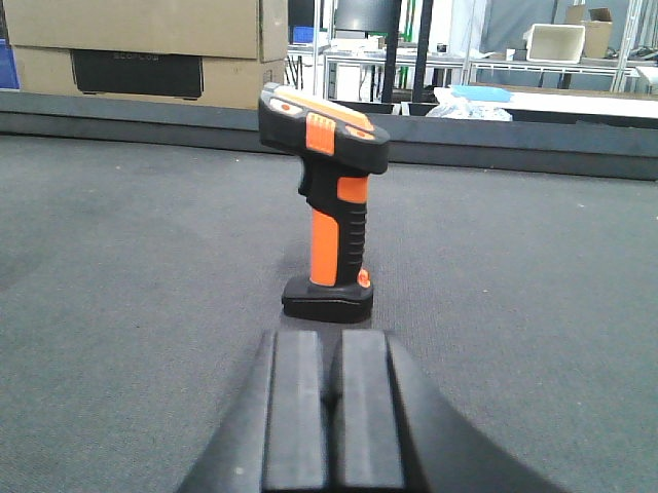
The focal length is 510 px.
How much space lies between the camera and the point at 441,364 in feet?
1.26

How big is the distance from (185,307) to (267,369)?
369mm

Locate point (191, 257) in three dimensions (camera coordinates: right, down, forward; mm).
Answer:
(-147, 28, 535)

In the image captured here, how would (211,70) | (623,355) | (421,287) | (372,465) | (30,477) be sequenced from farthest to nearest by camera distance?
(211,70), (421,287), (623,355), (30,477), (372,465)

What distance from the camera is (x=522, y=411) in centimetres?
33.9

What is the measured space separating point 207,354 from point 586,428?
26.2 centimetres

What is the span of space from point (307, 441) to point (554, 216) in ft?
2.26

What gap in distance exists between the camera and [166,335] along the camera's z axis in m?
0.40

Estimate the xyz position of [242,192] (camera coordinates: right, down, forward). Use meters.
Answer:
(-0.130, -0.056, 0.739)

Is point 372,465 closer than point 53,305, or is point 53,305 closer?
point 372,465

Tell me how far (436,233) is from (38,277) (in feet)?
1.40

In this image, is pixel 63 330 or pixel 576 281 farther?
pixel 576 281

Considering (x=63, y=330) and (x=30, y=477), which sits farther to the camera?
(x=63, y=330)

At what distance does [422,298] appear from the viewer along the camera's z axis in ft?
1.55

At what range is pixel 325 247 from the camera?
418 millimetres

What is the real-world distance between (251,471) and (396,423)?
2.4 cm

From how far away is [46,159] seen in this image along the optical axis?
2.787ft

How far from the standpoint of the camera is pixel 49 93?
0.98 metres

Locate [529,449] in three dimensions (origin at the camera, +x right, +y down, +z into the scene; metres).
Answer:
(0.119, 0.131, 0.309)

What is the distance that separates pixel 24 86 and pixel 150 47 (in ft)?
0.89

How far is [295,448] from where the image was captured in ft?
0.25

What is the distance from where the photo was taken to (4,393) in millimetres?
334

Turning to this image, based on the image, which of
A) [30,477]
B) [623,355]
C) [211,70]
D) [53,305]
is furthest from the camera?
[211,70]
